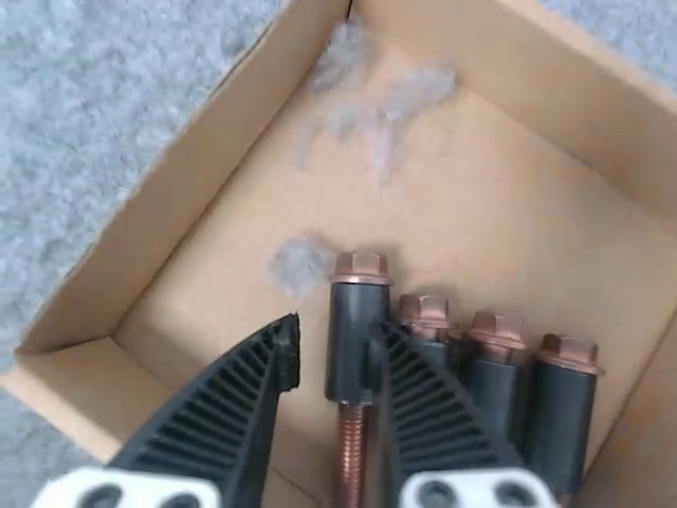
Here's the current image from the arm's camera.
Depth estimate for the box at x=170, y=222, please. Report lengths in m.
0.17 meters.
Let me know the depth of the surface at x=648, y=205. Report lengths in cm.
20 centimeters.
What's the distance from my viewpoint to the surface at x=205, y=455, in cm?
9 centimeters.
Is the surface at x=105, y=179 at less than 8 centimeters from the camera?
No.
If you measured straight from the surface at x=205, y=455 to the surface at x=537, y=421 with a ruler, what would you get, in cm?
12 centimeters.
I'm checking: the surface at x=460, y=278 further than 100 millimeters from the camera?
Yes.
